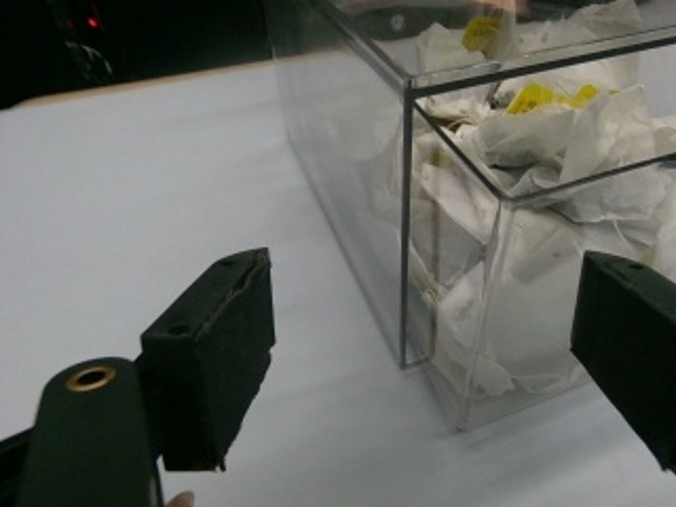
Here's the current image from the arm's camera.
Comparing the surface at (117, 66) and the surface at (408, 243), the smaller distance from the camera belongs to the surface at (408, 243).
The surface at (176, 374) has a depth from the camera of 7.1 centimetres.
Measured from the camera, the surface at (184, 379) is 7.1 centimetres away.
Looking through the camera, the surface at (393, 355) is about 17.9 centimetres away.
